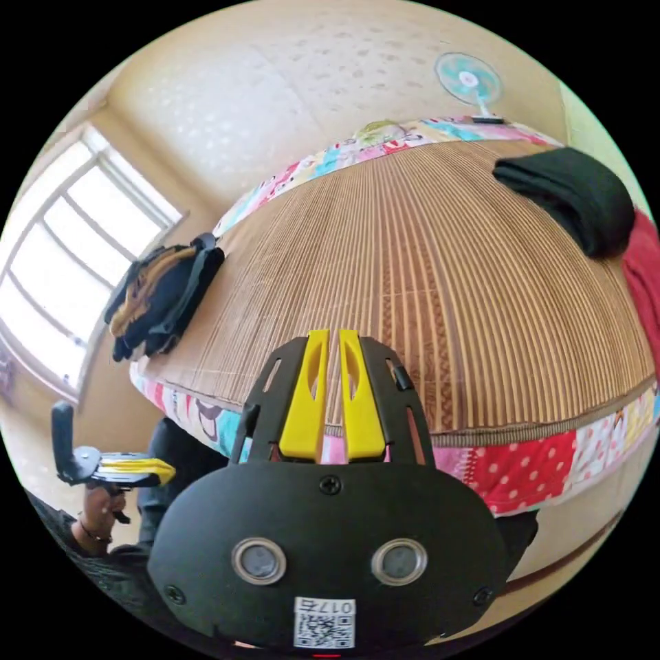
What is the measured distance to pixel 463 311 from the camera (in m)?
0.13

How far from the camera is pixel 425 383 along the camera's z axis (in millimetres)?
122

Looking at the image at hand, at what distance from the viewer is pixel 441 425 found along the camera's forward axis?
0.342 ft
